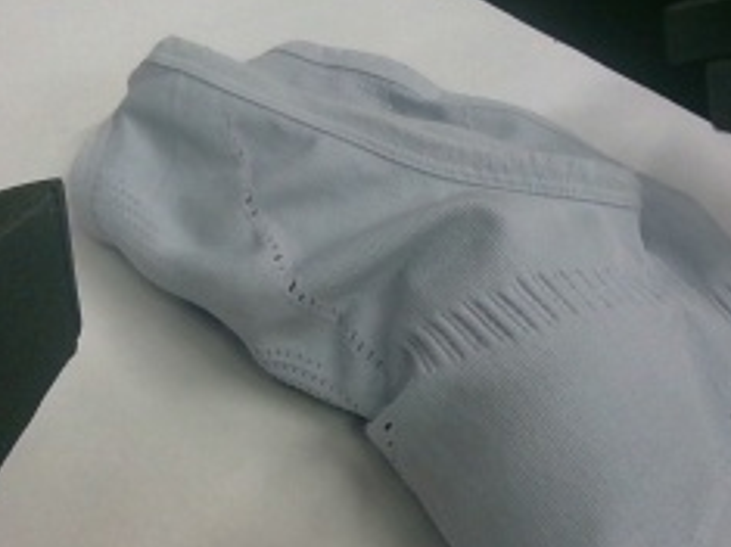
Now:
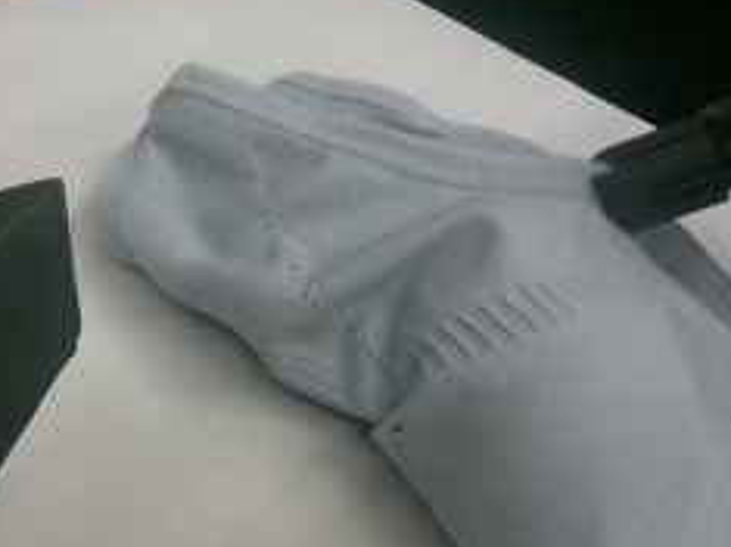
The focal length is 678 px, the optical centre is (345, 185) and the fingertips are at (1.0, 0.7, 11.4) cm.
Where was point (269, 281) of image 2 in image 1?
[252, 271]
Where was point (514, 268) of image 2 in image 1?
[514, 261]
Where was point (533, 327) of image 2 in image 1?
[532, 324]
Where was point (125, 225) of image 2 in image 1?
[103, 211]
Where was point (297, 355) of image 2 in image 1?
[285, 349]
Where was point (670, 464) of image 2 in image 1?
[677, 472]
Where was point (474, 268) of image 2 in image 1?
[471, 260]
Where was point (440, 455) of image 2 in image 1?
[433, 456]
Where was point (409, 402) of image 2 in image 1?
[401, 399]
